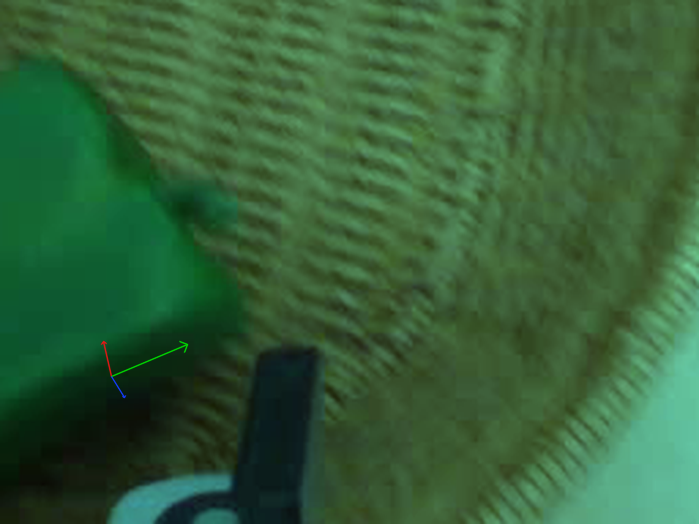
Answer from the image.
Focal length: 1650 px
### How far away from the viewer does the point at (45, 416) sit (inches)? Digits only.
11.7

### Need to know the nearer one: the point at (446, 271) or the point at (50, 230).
point at (50, 230)

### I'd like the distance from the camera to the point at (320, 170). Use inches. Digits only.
13.9

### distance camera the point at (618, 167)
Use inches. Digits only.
12.7

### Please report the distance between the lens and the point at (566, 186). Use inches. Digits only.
13.4

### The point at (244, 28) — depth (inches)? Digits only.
14.3

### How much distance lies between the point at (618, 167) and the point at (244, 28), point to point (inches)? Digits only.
3.6

